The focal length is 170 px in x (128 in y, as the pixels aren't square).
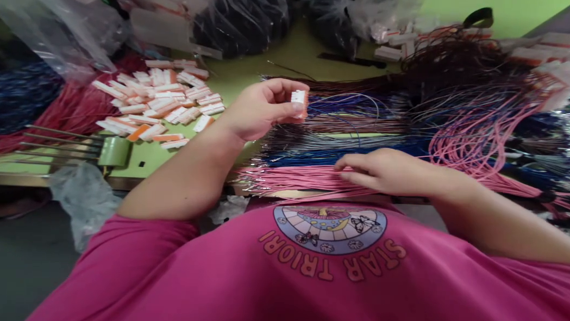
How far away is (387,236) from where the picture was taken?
0.542ft

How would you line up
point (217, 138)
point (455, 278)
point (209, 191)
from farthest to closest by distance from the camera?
point (209, 191)
point (217, 138)
point (455, 278)

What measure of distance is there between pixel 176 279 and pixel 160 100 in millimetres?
350

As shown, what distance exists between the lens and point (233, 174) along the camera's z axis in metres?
0.304

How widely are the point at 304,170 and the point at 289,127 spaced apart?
4.34 inches

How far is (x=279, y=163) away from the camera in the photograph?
0.972 ft

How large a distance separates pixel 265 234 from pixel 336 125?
26.7 centimetres

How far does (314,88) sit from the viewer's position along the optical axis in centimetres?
34.4

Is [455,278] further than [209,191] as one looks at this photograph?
No

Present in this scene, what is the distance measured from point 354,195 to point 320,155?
0.110 meters

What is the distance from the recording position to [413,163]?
0.176 metres

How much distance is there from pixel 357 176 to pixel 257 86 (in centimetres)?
19.6

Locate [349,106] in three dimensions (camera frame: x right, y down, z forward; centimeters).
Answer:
(12.9, -14.0, 33.1)

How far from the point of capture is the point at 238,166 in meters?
0.307

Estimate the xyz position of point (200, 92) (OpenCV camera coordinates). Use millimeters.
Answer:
(-158, -169, 336)

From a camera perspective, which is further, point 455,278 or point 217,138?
point 217,138

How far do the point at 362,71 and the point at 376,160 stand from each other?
31.0 centimetres

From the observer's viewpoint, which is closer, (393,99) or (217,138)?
(217,138)

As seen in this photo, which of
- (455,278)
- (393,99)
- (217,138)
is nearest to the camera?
(455,278)

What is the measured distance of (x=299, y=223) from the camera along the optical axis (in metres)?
0.193

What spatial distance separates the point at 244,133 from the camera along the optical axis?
219 millimetres

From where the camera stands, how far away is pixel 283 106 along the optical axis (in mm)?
210

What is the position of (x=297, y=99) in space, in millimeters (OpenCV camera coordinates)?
(17, -106, 224)
